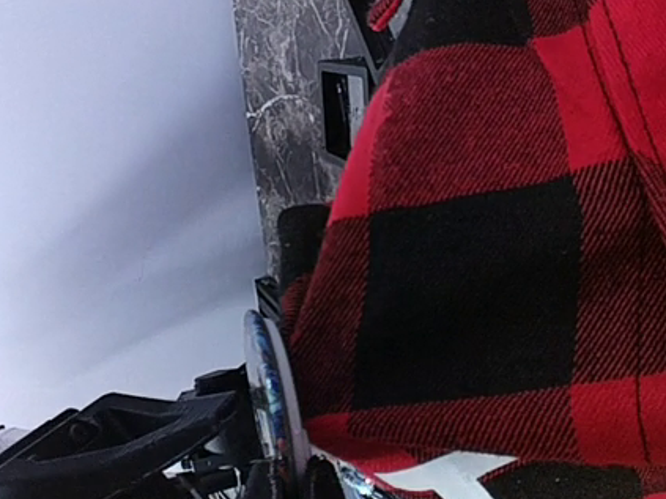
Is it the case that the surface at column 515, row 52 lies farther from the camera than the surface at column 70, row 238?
No.
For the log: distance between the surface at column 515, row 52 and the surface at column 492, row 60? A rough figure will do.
Roughly 6 millimeters.
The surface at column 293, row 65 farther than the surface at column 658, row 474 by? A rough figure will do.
Roughly 335 millimeters.
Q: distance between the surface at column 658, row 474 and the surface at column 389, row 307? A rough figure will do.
Roughly 73 millimeters.
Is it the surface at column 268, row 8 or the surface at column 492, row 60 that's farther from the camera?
The surface at column 268, row 8.
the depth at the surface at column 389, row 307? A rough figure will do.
Roughly 111 millimeters.
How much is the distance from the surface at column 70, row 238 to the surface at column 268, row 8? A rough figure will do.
Roughly 345 millimeters.
